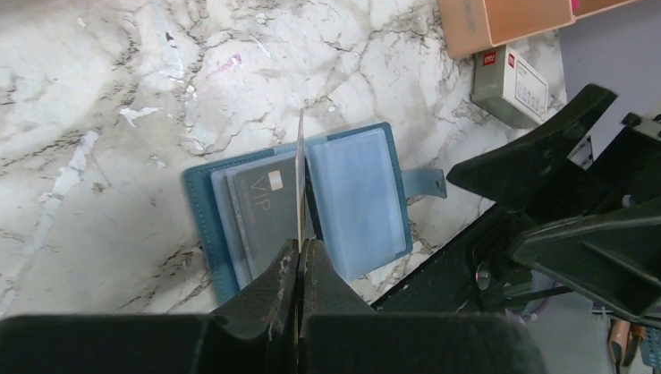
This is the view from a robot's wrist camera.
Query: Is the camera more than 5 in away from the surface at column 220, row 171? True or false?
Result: true
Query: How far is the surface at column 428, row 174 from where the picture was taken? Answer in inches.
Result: 13.4 in
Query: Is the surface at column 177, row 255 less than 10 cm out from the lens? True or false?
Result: false
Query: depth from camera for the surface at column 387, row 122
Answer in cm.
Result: 31.5 cm
